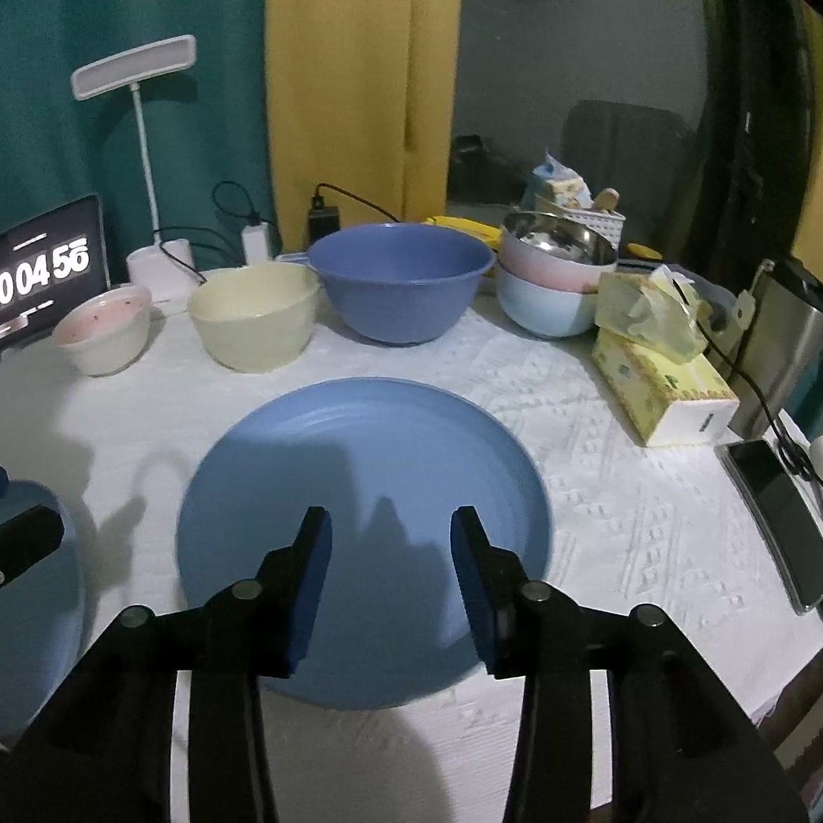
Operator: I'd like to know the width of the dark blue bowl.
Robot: About 12.3 cm, judging by the image.
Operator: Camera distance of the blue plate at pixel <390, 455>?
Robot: 23.6 cm or so.
